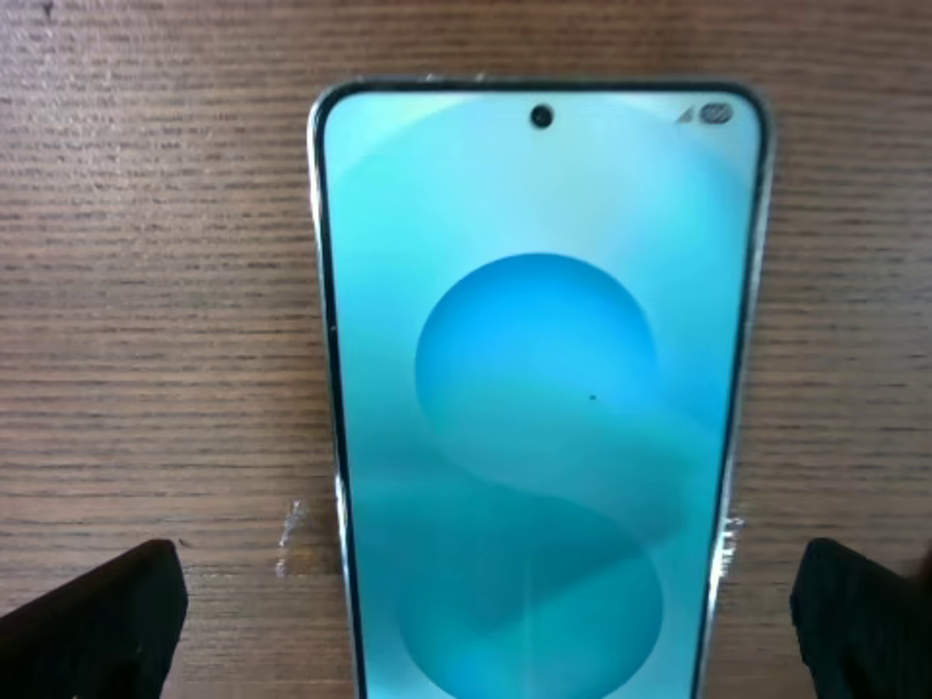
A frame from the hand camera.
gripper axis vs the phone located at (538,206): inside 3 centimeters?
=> No.
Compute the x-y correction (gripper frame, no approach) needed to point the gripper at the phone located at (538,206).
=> 8 millimeters to the right / 49 millimeters up.
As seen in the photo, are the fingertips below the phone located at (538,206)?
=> Yes.
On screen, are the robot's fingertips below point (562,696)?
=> No.
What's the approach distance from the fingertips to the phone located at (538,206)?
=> 27 millimeters.
